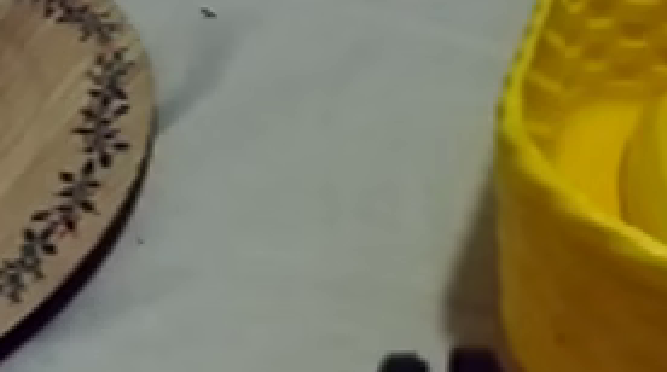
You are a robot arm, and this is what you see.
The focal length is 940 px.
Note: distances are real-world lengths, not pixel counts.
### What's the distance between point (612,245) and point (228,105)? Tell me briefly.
distance from point (612,245) to point (228,105) is roughly 22.5 cm

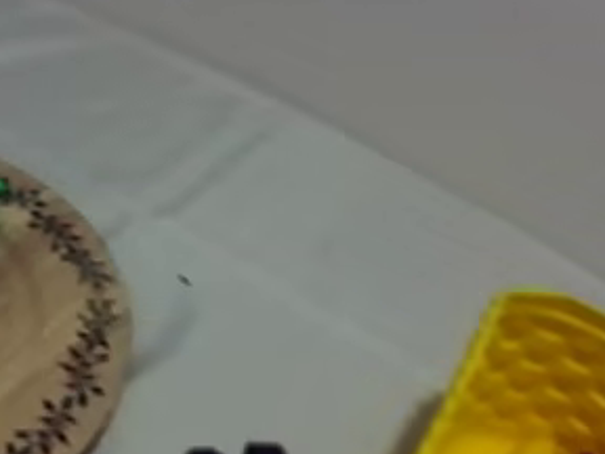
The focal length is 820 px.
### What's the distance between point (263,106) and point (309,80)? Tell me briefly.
distance from point (263,106) to point (309,80) is roughly 4.5 cm

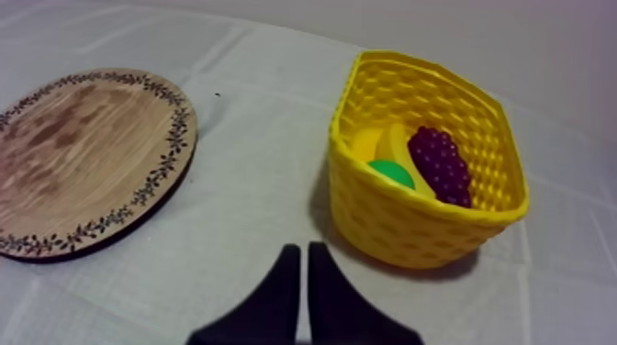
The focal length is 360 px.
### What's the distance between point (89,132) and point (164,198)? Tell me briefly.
distance from point (89,132) to point (164,198) is roughly 14.6 cm

